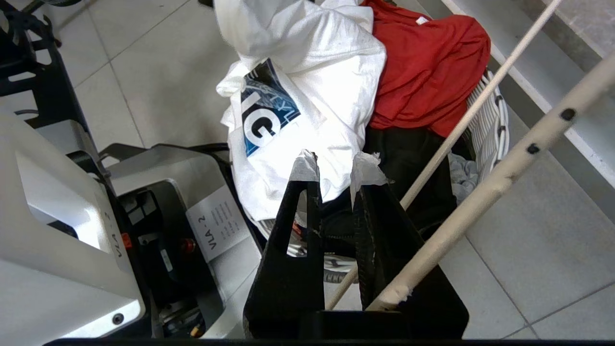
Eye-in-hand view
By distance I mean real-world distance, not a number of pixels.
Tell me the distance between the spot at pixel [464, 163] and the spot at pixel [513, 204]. Approximately 28.5 centimeters
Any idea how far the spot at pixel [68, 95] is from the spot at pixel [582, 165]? Approximately 96.5 centimeters
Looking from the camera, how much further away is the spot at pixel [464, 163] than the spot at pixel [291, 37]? Approximately 13.7 centimeters
